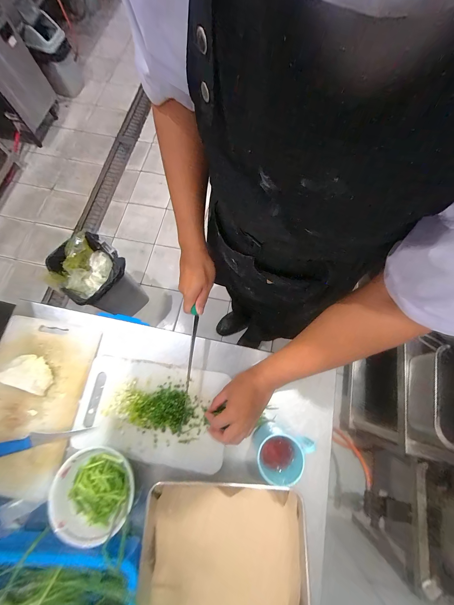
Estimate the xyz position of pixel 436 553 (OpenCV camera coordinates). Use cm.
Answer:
(66.5, 79.6, 73.4)

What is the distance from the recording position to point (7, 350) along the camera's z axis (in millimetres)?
521

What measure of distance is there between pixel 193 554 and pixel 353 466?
1208mm

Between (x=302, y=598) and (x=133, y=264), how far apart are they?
5.076ft

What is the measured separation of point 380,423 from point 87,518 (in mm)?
1200

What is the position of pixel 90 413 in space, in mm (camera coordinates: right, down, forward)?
(-297, 241, 503)

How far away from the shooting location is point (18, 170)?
1782 mm

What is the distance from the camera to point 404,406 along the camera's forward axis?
799 millimetres

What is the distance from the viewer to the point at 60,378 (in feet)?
1.70

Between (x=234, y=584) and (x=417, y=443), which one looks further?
(x=417, y=443)

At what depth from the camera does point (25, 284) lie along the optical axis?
149.9 cm

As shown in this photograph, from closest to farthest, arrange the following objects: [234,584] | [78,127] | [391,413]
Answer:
[234,584]
[391,413]
[78,127]

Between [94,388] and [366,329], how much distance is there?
55.0 centimetres

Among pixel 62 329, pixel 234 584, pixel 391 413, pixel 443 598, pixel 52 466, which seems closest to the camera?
pixel 234 584

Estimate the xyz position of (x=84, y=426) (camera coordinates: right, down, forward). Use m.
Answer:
(-0.305, 0.266, 0.495)

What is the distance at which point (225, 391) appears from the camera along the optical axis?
0.47 m

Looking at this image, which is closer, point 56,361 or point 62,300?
point 56,361

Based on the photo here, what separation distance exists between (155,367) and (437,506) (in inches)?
42.03

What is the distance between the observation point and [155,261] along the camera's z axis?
5.078ft

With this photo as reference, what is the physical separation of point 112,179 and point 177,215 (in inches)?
73.05

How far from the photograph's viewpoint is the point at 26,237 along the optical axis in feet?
5.30

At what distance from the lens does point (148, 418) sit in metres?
0.49

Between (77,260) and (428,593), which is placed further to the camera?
(77,260)
